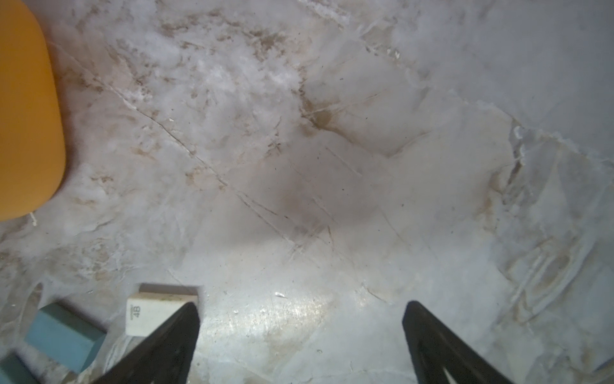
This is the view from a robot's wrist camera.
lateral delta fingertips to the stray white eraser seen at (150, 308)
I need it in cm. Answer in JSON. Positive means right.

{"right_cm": -10.2}

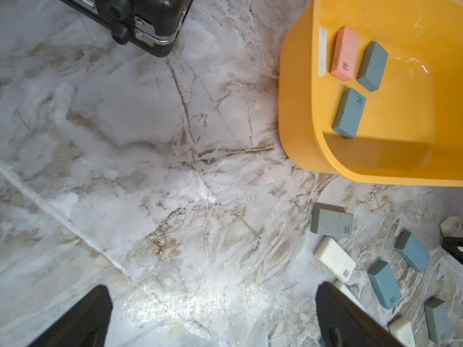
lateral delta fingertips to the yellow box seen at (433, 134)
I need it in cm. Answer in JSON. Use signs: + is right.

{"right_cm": 27.1}

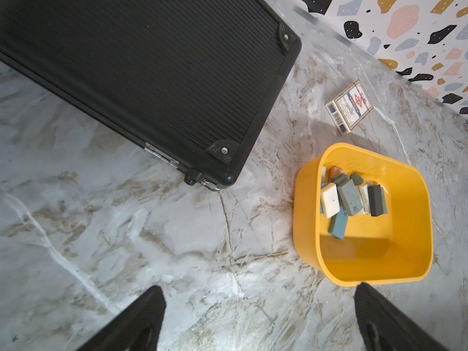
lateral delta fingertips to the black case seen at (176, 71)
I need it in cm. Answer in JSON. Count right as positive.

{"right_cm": -7.5}

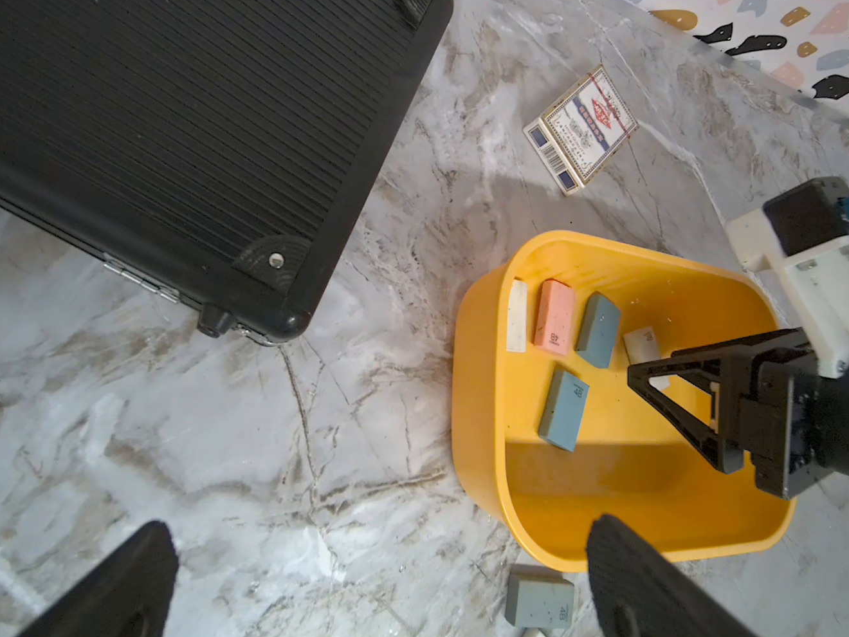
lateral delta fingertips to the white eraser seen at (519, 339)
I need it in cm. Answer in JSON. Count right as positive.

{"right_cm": 9.0}

